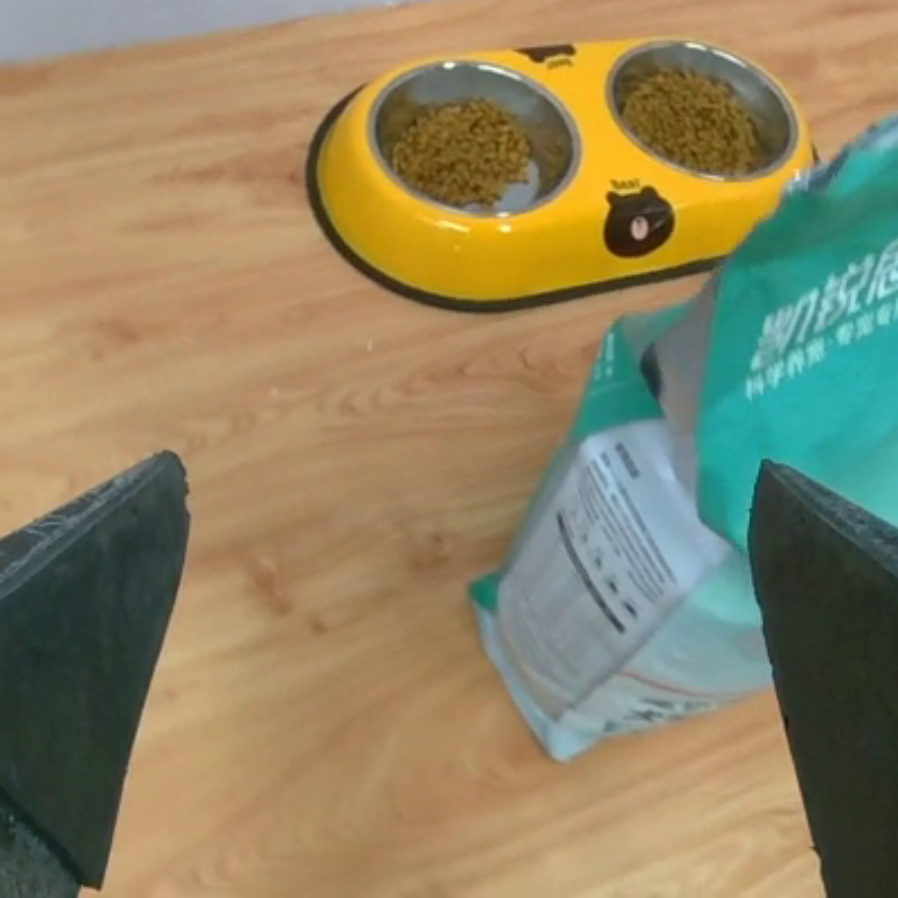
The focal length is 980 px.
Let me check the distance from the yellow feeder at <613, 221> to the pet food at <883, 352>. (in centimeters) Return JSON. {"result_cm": 35.9}
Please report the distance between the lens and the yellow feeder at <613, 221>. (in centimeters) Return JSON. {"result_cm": 61.7}
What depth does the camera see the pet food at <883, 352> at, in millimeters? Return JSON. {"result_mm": 270}
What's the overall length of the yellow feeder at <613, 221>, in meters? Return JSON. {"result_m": 0.351}
